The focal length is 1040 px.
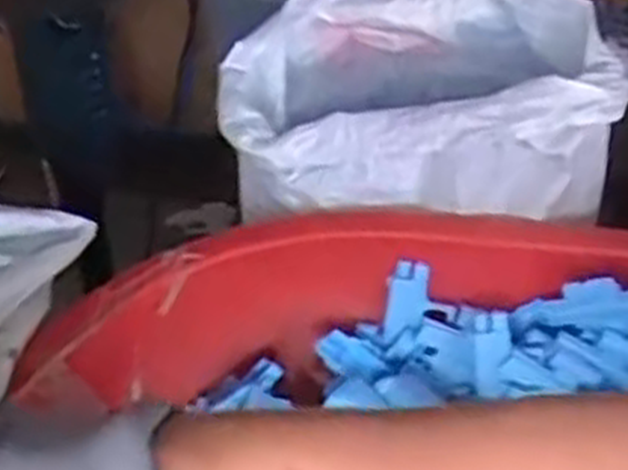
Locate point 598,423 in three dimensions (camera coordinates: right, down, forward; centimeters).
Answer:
(9.4, 6.2, 33.7)

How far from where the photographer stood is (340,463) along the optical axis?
0.308 m

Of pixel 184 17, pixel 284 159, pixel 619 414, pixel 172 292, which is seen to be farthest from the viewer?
pixel 184 17

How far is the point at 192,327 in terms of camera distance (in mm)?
908

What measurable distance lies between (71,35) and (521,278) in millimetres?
510

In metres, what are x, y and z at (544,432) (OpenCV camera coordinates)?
(0.074, 0.064, 0.333)

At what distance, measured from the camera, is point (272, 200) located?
3.326ft

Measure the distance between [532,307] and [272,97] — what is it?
1.175 feet

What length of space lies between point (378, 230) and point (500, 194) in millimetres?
125

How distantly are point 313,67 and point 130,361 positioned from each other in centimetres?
45.5

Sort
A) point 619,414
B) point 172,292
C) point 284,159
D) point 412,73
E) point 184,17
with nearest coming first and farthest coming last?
point 619,414
point 172,292
point 284,159
point 412,73
point 184,17

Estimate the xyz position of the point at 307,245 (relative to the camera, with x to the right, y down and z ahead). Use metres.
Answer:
(-0.005, 0.009, 0.891)

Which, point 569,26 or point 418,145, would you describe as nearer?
point 418,145

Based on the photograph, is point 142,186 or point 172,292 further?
point 142,186

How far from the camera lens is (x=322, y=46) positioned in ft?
3.864

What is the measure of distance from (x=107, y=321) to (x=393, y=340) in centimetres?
24.8

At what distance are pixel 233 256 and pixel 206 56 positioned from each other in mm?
673

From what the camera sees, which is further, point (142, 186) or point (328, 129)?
point (142, 186)

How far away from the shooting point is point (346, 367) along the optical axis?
0.889 m

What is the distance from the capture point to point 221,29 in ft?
4.707

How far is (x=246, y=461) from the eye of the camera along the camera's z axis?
302mm

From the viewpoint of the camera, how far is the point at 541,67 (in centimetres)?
109.3

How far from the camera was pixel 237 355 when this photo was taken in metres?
0.950
